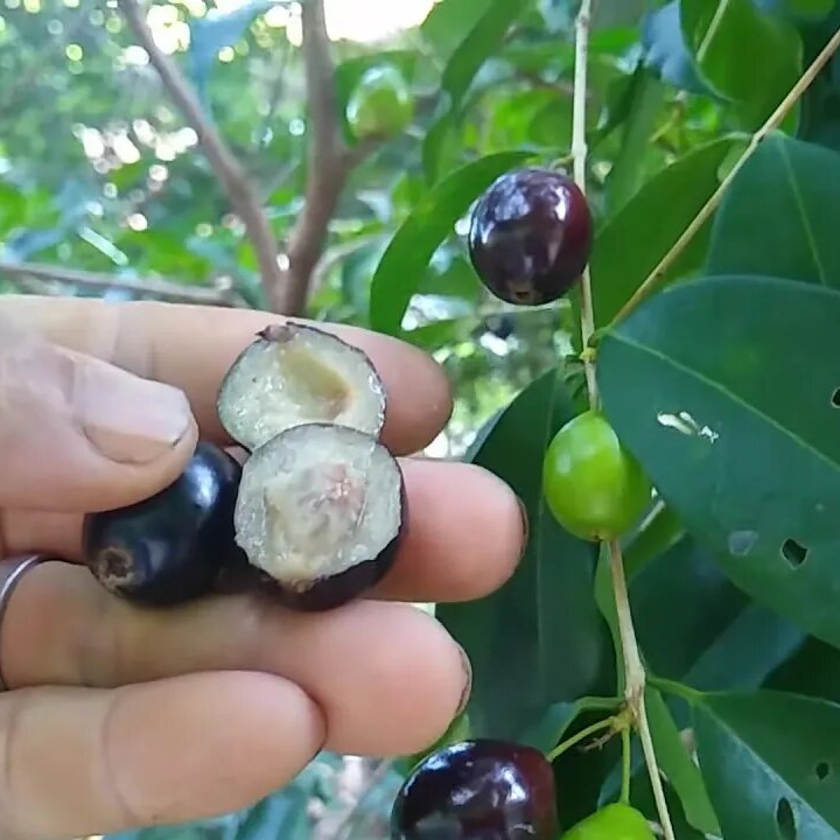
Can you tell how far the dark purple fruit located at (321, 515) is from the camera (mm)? About 269 millimeters.
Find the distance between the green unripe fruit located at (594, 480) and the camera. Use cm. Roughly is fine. It's about 26 centimeters away.
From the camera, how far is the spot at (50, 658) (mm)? 294 millimeters, roughly.
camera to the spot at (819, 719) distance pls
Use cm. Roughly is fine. I'd say 27 centimeters.
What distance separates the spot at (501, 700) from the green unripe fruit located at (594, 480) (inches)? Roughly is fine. About 2 inches, straight-line.
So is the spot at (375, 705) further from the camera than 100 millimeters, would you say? Yes.
